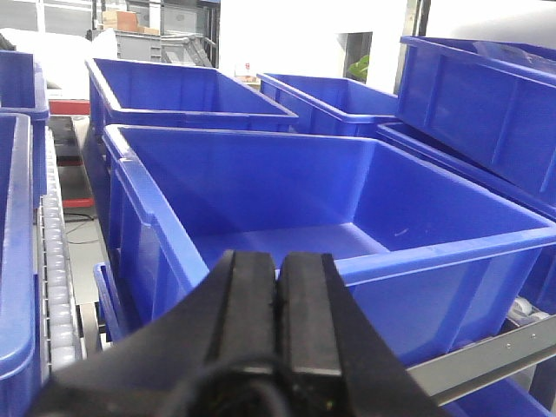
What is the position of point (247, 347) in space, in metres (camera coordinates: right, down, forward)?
(-0.004, 0.029, 0.079)

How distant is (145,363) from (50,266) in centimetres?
57.3

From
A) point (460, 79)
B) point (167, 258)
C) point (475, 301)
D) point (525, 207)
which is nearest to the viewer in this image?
point (167, 258)

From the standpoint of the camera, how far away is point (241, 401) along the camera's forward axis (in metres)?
0.066

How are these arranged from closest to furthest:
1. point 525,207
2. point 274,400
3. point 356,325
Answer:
point 274,400 < point 356,325 < point 525,207

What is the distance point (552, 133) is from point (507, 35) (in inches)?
24.89

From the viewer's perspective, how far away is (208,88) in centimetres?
117.3

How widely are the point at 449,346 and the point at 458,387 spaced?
2.28 inches

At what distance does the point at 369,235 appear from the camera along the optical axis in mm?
772

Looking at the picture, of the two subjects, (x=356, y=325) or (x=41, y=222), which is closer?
(x=356, y=325)

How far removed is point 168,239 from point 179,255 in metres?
0.023

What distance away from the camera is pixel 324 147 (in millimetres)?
726

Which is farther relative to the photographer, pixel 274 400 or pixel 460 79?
pixel 460 79

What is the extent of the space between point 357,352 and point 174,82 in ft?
3.700

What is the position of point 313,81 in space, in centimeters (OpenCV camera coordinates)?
(13.8, -32.7, 129.2)

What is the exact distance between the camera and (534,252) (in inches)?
19.98

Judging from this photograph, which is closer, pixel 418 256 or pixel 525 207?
pixel 418 256

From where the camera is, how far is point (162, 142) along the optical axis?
0.579 m

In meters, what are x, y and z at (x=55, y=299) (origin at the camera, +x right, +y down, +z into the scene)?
(-0.257, 0.133, 0.522)

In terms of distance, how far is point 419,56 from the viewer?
86.0cm

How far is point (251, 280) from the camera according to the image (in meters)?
0.103

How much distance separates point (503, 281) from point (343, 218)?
0.324m

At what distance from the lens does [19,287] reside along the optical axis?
0.826ft
